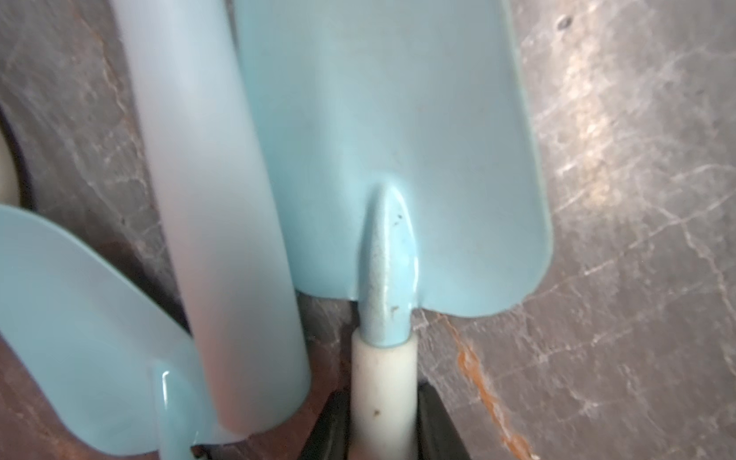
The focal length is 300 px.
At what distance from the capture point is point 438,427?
0.073 meters

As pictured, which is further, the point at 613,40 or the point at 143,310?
the point at 143,310

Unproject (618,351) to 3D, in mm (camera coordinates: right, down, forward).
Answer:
(71, 32, 81)

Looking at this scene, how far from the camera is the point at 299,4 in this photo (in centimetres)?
7.0

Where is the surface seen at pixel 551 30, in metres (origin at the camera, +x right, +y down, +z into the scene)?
(0.042, -0.042, 0.066)

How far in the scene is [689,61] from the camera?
63mm

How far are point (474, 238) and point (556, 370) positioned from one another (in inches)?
1.85

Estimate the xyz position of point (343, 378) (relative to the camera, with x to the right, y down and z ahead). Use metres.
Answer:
(-0.008, 0.046, 0.097)

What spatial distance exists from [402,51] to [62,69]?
9.5cm

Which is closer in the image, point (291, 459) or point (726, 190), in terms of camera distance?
point (726, 190)

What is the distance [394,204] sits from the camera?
0.075m

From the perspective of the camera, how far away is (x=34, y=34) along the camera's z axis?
87 millimetres

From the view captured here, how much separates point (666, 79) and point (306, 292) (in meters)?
0.100

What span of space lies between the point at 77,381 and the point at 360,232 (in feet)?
0.371

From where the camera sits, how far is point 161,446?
0.103m

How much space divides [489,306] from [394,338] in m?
0.028

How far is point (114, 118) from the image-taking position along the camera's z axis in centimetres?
8.9

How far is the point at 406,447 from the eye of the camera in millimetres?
74

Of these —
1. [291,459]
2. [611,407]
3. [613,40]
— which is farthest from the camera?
[291,459]

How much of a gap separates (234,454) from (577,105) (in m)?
0.154

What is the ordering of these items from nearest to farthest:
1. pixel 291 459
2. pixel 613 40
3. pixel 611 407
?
1. pixel 613 40
2. pixel 611 407
3. pixel 291 459

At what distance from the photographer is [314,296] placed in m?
0.092

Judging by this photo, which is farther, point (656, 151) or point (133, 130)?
point (133, 130)
